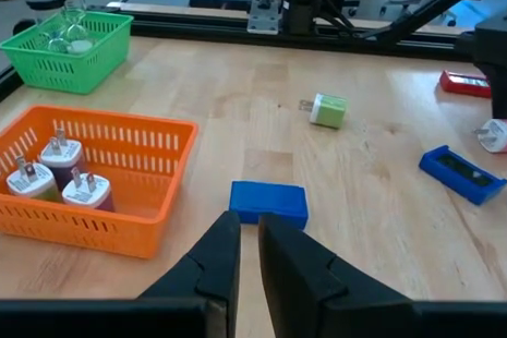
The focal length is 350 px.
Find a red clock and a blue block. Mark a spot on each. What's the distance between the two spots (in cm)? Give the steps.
Red clock: pixel (459, 83), depth ≈ 45.9 cm
Blue block: pixel (258, 197), depth ≈ 28.4 cm
Offset in the image plane ≈ 31.5 cm
Depth offset = 45.9 - 28.4 = 17.5 cm
Distance = √(offset in the image plane² + depth offset²) = √(31.5² + 17.5²) = 36.0 cm
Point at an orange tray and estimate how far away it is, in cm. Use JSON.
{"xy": [137, 146], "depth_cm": 30.9}
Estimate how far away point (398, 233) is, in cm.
27.9
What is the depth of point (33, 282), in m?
0.237
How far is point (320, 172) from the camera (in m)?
0.335
